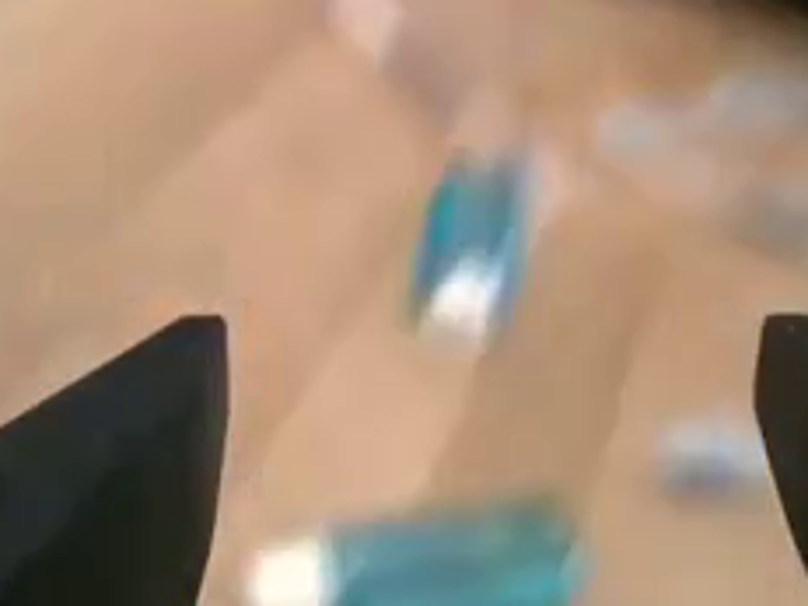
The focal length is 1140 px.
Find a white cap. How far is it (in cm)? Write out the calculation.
Pixel: (292, 569)
Edges: (246, 595), (334, 595)
Size in the image = 334 - 246 = 88 px
True size ~ 2.2 cm
Distance from the camera = focal length * true size / size in the image = 1140 * 2.2 / 88 = 28.5 cm
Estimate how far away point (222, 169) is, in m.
0.441
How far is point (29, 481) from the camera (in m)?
0.071
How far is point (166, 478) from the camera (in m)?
0.085
